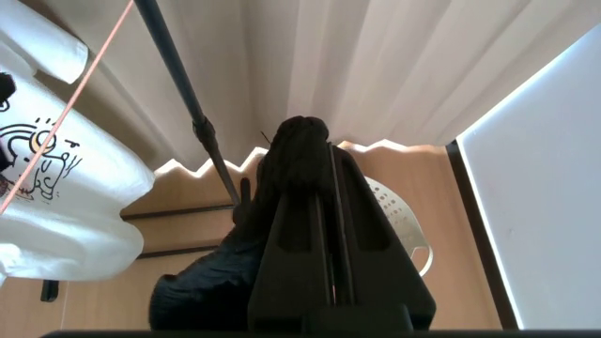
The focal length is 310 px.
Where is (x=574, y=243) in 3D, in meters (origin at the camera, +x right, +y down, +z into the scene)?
(0.814, 0.224, 0.906)

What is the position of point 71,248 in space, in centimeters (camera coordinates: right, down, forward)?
(-49.5, 17.3, 65.7)

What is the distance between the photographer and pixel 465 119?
4.046ft

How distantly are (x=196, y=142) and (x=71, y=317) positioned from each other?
30.56 inches

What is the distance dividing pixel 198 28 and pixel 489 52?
76.7cm

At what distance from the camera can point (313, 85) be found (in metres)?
0.925

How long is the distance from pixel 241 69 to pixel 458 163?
110.9cm

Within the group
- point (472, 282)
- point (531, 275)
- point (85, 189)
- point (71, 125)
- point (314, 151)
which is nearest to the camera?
point (314, 151)

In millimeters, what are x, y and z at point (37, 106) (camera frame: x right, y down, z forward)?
(-482, -114, 555)

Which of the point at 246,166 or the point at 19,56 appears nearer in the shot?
the point at 19,56

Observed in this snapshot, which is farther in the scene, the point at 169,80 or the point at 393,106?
the point at 393,106

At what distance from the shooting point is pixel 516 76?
97.8 centimetres

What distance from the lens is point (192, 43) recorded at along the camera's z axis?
708 mm

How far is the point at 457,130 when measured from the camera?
4.321ft

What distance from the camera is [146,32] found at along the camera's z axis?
66.5cm

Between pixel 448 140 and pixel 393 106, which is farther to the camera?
pixel 448 140

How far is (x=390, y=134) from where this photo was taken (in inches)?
51.63

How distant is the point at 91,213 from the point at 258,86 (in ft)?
1.823

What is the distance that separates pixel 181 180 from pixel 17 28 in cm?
86.2

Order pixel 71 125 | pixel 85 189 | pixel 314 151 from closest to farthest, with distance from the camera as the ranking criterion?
1. pixel 314 151
2. pixel 71 125
3. pixel 85 189

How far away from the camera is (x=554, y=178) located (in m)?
0.951

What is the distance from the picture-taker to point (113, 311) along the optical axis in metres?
1.113

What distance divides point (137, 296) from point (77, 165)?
659 millimetres
